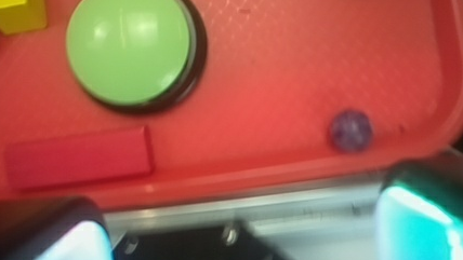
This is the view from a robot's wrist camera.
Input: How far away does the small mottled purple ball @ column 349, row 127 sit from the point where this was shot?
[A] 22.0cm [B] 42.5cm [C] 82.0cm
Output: A
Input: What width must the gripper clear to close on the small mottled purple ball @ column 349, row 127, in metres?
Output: 0.026m
